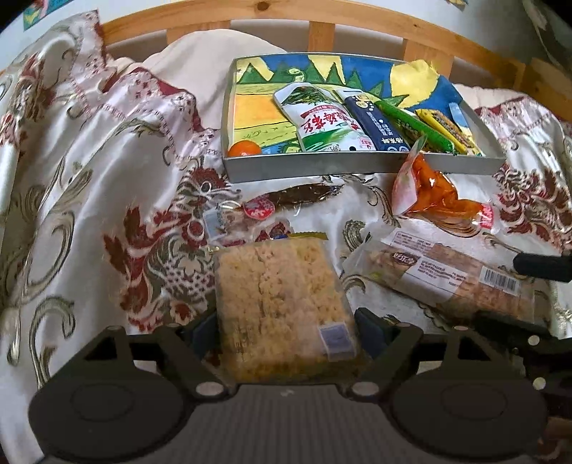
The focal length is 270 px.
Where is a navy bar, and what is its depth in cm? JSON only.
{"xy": [375, 123], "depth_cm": 28.4}
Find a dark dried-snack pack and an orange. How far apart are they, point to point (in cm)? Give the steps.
Dark dried-snack pack: at (304, 194), depth ≈ 23.1 cm
Orange: at (244, 148), depth ≈ 24.2 cm
Difference in the image plane ≈ 7.5 cm
Depth difference = 24.2 − 23.1 = 1.1 cm
Straight-line distance = √(difference in the image plane² + depth difference²) = √(7.5² + 1.1²) = 7.6 cm
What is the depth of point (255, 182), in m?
0.245
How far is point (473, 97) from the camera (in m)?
0.341
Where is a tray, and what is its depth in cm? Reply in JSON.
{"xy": [321, 167], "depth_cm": 24.3}
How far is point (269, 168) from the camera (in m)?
0.238
